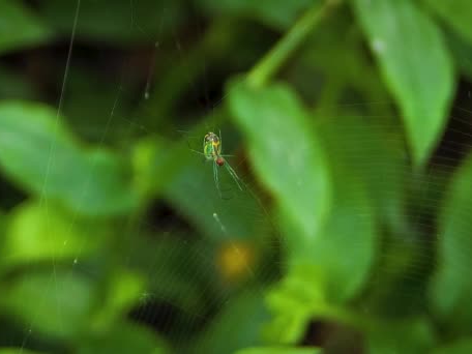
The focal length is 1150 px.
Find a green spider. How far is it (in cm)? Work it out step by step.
Position in the image: (217, 157)
Edges: (206, 134), (240, 189)
Span in the image = √((240 - 206)² + (189 - 134)²) = 65 px
Actual span ≈ 1.4 cm
Depth = focal length · actual span / span in the image = 1150 · 1.4 / 65 = 24.8 cm
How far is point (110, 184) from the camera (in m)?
0.25
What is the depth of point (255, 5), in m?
0.28
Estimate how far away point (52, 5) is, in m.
0.31
